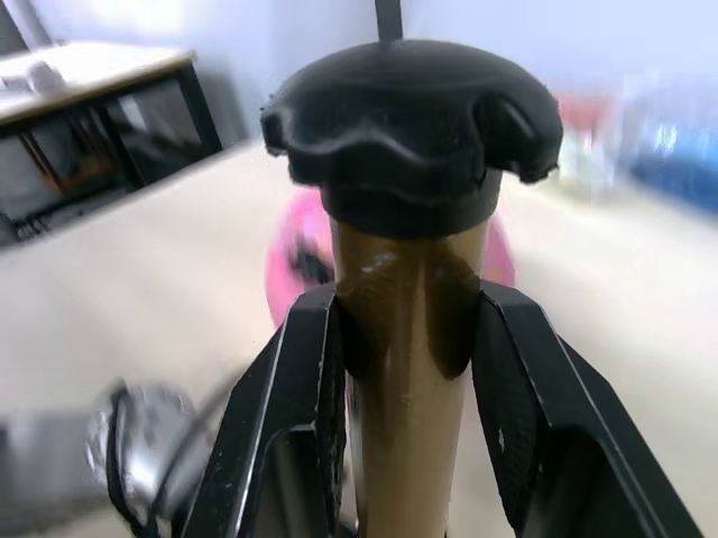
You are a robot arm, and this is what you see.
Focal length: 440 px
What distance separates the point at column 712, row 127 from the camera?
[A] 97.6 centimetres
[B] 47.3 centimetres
B
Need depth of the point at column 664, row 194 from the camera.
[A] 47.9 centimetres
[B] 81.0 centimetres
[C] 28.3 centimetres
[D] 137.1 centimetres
A
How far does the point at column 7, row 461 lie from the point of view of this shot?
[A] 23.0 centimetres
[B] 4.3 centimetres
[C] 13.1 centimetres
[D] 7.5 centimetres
A
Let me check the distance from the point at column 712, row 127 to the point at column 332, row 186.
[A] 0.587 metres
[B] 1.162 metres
A
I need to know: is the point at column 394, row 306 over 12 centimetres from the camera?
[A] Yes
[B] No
B
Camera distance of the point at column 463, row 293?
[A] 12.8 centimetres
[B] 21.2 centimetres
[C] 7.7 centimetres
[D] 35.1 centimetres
C
